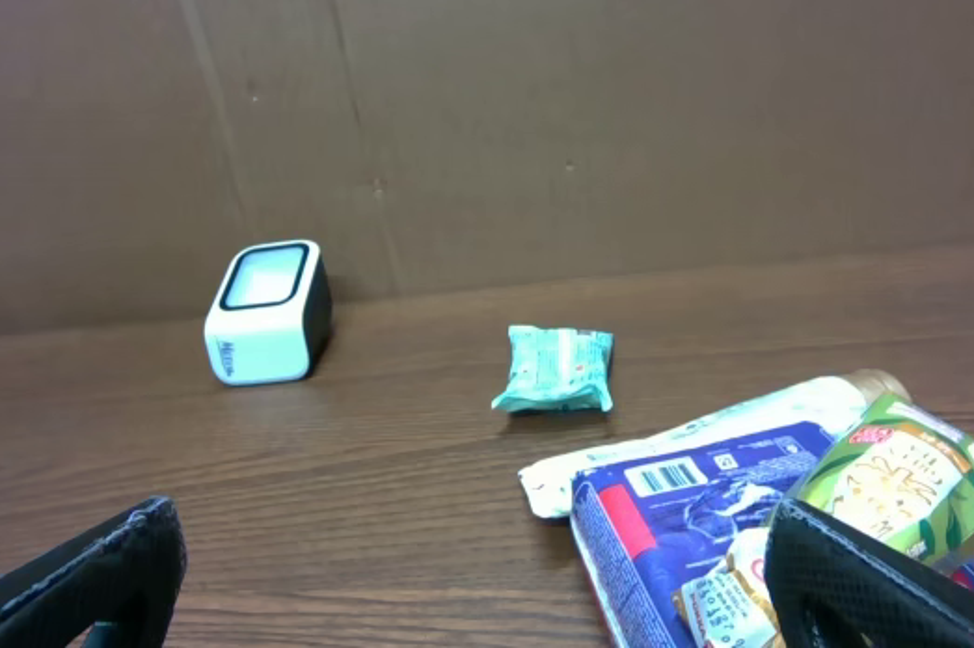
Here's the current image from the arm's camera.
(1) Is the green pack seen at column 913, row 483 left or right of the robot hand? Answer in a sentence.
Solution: The lateral correction needed for the green pack seen at column 913, row 483 is to the right.
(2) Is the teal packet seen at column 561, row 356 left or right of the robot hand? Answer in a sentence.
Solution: The lateral correction needed for the teal packet seen at column 561, row 356 is to the right.
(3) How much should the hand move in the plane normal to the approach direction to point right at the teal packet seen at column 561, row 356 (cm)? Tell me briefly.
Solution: Move the gripper 6.4 cm right and 14.3 cm down.
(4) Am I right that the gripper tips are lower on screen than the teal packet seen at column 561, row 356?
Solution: Yes.
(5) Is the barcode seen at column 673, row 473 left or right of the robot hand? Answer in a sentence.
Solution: The lateral correction needed for the barcode seen at column 673, row 473 is to the right.
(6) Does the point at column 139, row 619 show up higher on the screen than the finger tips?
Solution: No.
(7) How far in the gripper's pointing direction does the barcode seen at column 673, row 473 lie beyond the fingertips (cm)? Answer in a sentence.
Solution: The gripper's remaining advance to be level with the barcode seen at column 673, row 473 is 14.7 cm.
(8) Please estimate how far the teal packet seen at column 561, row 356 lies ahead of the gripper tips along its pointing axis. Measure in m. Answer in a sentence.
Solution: Ignoring sideways offset, the teal packet seen at column 561, row 356 is ahead of the fingertips along the tool axis by 0.316 m.
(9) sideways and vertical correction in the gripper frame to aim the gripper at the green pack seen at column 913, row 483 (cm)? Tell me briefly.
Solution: Go 14.5 cm right and 6.2 cm down.
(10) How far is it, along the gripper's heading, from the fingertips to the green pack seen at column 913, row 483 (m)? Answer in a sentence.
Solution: The fingertips would draw level with the green pack seen at column 913, row 483 after a forward move of 0.085 m.
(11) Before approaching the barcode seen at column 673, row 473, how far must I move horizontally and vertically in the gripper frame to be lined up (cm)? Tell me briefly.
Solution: The gripper should go 9.1 cm right and 11.0 cm down.
